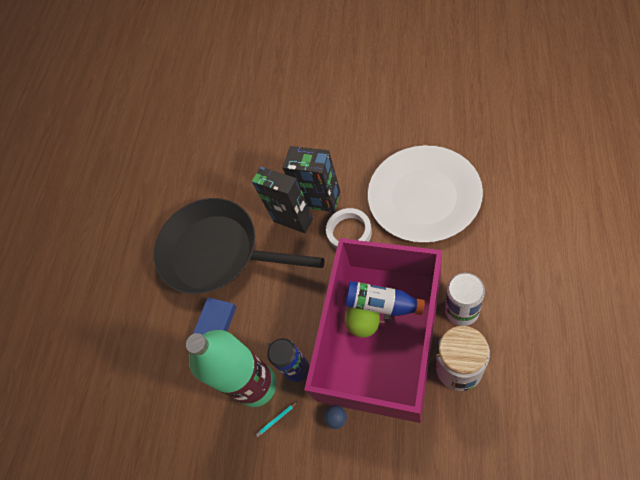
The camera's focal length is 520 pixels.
**Question:** How far from the camera would you say pixel (470,339) is in centimeters? Number only.
**Answer:** 87.8

**Question:** What distance is the box @ (283,199) from the camera at in centimeters? Number only.
**Answer:** 107.4

**Question:** Taking depth into account, what's the distance between the can @ (464,298) and pixel (233,312) in centimeters? Number only.
**Answer:** 48.9

